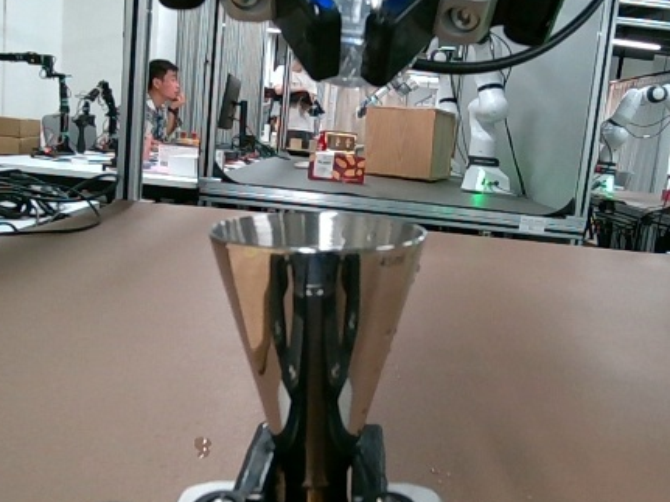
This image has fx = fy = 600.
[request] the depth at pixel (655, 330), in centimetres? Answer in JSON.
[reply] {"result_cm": 66.0}
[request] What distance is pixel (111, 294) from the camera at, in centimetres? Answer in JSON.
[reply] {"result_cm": 60.2}
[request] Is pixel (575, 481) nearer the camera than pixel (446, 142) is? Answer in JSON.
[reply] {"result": true}
